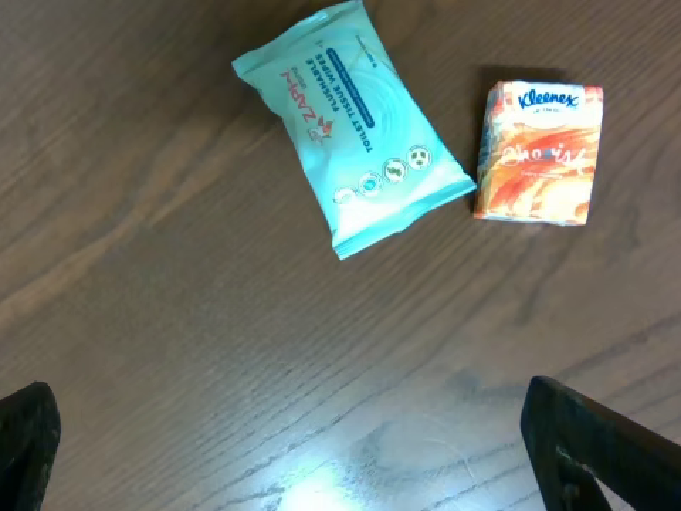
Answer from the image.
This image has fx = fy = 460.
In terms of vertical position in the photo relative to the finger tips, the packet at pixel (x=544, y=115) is further up.
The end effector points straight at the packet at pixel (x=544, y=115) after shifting 13.6cm to the right and 3.7cm up.
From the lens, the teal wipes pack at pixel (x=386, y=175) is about 25.1cm away.
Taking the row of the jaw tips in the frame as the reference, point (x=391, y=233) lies above it.
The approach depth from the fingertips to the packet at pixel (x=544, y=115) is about 17.7cm.
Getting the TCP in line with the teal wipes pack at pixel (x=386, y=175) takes 5.6cm to the right and 0.5cm up.
